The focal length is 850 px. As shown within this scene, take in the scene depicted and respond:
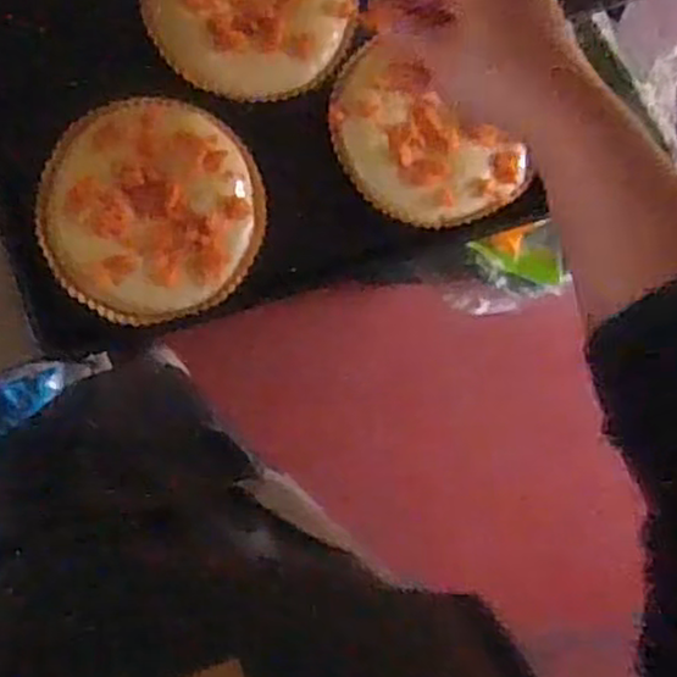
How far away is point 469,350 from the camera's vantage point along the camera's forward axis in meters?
1.232

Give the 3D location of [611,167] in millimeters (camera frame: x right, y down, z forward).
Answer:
(135, -88, 457)

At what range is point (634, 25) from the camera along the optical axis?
1795 millimetres

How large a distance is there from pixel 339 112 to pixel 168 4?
0.140 meters

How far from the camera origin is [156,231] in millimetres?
559

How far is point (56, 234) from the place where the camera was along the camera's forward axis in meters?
0.536

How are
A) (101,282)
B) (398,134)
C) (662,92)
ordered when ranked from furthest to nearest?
(662,92), (398,134), (101,282)

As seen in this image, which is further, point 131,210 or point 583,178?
point 131,210

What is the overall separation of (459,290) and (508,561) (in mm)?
385

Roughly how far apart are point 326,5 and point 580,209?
0.247 m

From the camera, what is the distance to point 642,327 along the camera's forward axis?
427 millimetres

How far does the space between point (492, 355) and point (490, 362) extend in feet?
0.034

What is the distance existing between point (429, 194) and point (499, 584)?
2.651ft

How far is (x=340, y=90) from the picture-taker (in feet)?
1.964

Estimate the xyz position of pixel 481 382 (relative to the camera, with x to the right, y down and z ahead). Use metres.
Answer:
(0.190, 0.057, 1.236)

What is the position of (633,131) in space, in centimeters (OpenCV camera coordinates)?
(14.4, -10.6, 45.4)

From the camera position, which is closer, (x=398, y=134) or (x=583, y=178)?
(x=583, y=178)

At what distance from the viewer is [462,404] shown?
126.0cm

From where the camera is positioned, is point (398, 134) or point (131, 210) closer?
point (131, 210)

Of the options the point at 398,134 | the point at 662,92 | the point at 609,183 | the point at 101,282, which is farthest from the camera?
the point at 662,92

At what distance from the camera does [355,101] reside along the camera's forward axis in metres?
0.599

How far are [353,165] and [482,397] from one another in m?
0.689

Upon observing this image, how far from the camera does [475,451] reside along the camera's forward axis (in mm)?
1265
